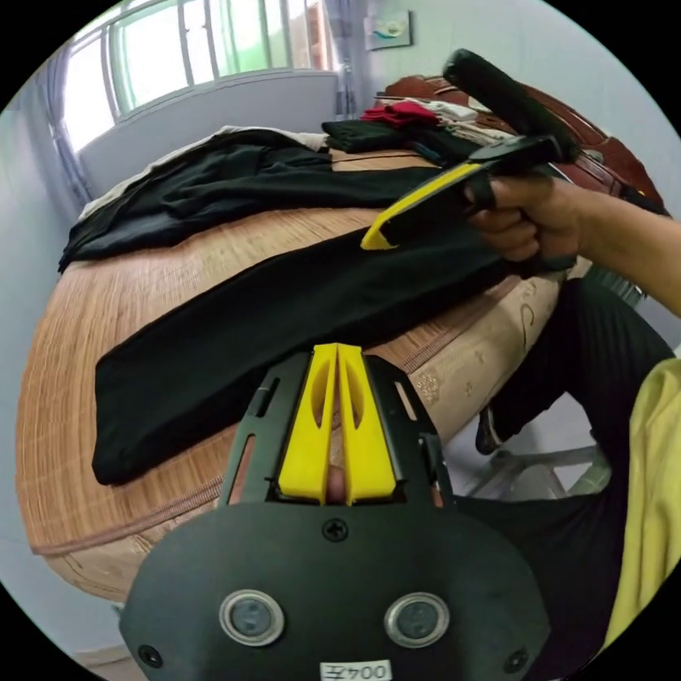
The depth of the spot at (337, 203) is 62.7 centimetres.
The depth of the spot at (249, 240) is 55.6 centimetres.
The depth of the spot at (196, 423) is 26.7 centimetres.
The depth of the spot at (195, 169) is 73.3 centimetres.
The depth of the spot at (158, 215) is 65.3 centimetres.
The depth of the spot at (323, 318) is 36.0 centimetres.
